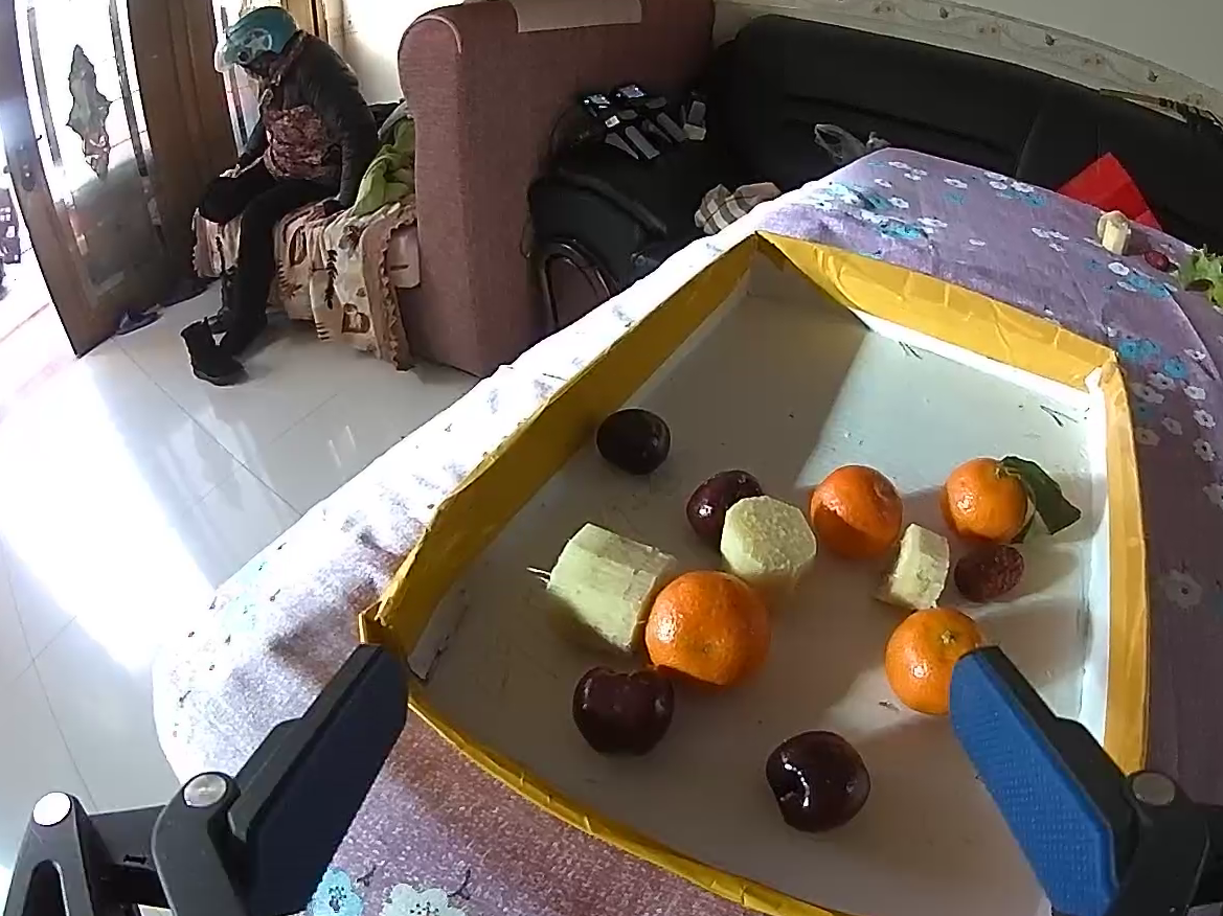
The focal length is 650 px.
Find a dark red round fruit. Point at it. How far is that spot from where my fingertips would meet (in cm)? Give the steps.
Where the fingertips would meet: at (679, 629), depth ≈ 13.1 cm
Dark red round fruit: at (710, 501), depth ≈ 22.9 cm
Forward = object depth − fingertip depth = 22.9 − 13.1 = 9.8 cm
Right of the fingertips ≈ 1.1 cm
Down from the fingertips ≈ -2.1 cm
Straight-line distance = √(forward² + right² + down²) = √(9.8² + 1.1² + (-2.1)²) = 10.1 cm
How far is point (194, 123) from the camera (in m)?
1.87
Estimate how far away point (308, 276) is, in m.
1.57
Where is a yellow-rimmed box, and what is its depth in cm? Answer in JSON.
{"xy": [797, 360], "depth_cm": 33.2}
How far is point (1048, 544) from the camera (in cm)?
24.5
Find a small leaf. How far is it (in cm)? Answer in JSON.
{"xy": [1047, 497], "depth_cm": 24.6}
